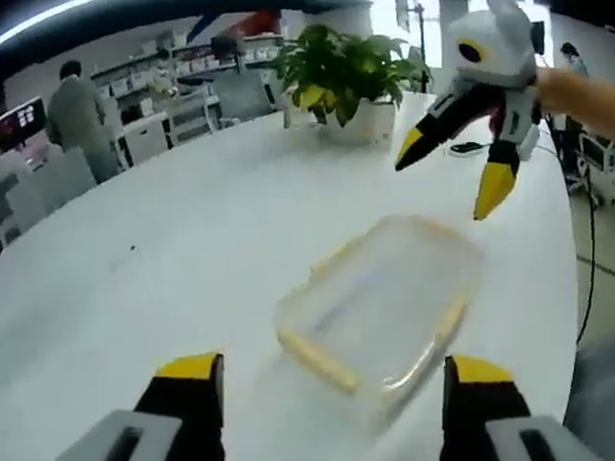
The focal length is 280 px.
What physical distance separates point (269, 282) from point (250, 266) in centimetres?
4.0

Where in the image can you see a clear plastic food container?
(377, 306)

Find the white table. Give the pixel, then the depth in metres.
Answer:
(156,258), 0.380 metres

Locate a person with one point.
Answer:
(75, 115)

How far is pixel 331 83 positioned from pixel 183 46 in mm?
5771

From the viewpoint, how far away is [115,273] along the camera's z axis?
358mm

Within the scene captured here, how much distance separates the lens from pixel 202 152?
2.740ft

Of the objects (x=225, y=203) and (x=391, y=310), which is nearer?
(x=391, y=310)

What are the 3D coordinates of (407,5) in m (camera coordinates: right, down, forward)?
(0.728, -1.767, 1.539)

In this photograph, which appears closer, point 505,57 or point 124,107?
point 505,57

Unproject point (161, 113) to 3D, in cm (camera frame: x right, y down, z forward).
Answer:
(-154.2, -118.8, 241.8)

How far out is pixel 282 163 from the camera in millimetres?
635

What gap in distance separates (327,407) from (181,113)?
120.75 inches

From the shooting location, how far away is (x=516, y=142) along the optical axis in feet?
0.55

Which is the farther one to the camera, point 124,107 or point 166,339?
point 124,107

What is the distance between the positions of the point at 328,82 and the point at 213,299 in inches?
20.17

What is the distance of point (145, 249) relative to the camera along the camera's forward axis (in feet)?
1.32

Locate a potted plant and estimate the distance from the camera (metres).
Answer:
[347, 81], 0.567 metres

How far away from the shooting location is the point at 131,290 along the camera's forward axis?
32.5 cm

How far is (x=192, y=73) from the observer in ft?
15.38

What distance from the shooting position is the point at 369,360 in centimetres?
22.0
